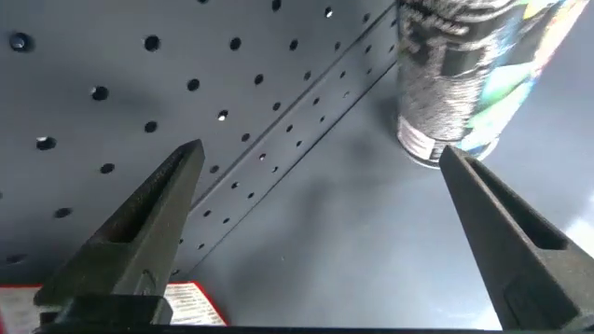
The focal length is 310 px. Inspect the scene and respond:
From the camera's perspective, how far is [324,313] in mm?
183

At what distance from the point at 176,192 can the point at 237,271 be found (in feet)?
0.389

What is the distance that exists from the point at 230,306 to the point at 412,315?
11.0 centimetres

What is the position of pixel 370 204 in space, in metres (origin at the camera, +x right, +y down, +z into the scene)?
(0.047, 0.024, 0.200)

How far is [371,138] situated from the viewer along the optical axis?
0.715 feet

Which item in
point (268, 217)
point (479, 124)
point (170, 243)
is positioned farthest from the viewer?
point (268, 217)

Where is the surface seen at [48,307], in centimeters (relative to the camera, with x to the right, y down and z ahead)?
(-5.1, 2.9, 6.3)

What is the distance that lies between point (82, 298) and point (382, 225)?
0.534 feet

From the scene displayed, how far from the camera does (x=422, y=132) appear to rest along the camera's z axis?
16.8 centimetres

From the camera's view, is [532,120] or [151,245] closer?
[151,245]

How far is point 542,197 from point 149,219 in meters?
0.208

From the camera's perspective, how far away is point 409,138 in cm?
18.6

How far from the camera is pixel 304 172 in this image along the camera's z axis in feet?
0.717

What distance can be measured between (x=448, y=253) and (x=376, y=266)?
0.137 ft

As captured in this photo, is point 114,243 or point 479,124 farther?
point 479,124

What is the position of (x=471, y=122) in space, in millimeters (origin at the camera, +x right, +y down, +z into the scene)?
(82, -21, 146)

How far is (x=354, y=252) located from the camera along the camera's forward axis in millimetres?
191

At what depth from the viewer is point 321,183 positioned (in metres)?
0.213

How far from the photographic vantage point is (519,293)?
0.081 meters

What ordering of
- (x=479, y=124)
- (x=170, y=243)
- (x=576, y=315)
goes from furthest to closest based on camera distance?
(x=479, y=124)
(x=170, y=243)
(x=576, y=315)

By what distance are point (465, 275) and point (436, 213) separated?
0.038 metres

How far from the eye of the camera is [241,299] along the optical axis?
0.196 meters

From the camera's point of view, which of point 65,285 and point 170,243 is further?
point 170,243
